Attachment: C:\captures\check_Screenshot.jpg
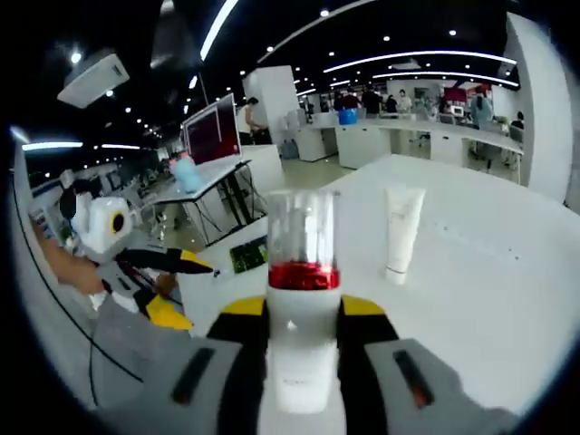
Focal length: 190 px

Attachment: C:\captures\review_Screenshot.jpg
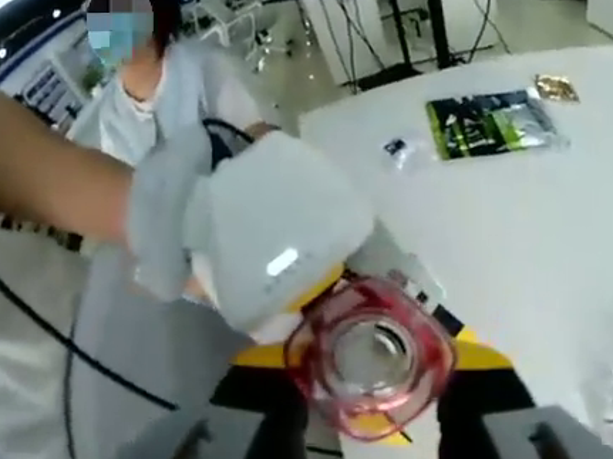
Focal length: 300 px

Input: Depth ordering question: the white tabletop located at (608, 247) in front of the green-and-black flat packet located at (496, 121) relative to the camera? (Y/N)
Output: Y
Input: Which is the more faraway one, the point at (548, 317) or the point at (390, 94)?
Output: the point at (390, 94)
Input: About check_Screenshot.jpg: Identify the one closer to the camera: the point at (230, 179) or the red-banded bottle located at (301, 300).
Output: the red-banded bottle located at (301, 300)
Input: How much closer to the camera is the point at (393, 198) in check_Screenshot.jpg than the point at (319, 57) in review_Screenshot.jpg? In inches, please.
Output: 77.4 inches
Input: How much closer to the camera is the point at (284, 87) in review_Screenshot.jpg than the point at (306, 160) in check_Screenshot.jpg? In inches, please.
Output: 71.3 inches
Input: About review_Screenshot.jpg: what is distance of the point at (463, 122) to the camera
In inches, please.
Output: 11.7 inches
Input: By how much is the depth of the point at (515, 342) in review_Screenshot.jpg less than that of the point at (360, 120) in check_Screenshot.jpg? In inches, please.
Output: 113.5 inches
